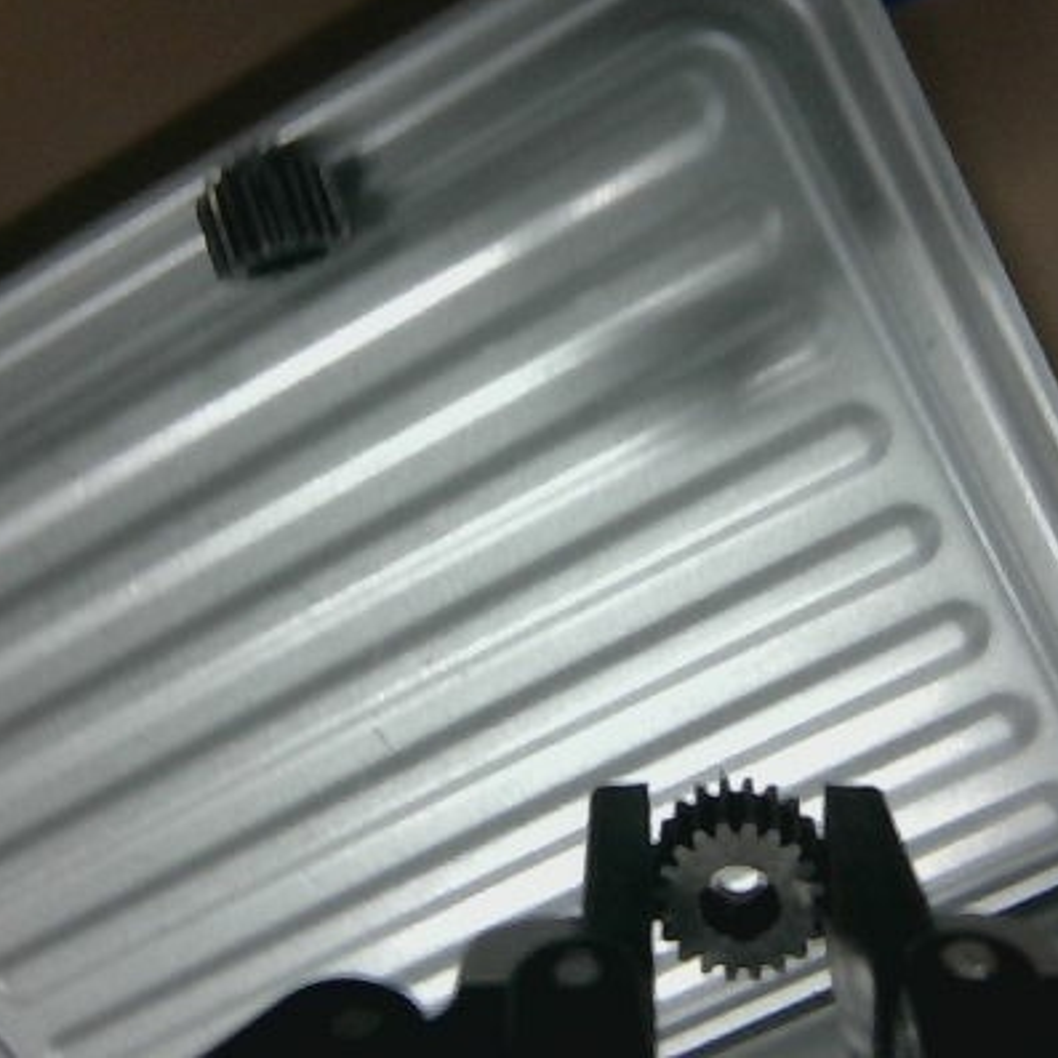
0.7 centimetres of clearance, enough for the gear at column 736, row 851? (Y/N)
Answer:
N
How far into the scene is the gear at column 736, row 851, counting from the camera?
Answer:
14.2 centimetres
